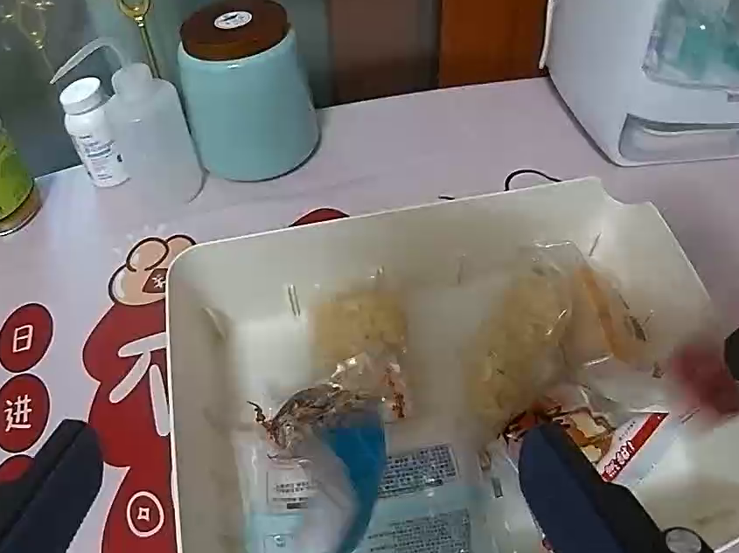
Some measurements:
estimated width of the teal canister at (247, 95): 9.9 centimeters
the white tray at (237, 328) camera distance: 37.2 centimeters
